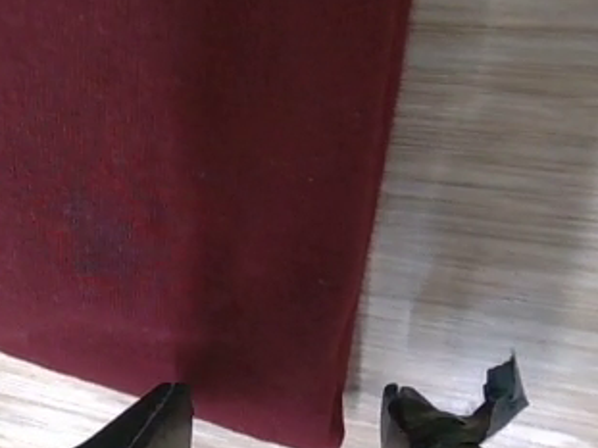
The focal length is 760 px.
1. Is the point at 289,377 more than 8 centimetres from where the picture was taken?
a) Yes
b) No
a
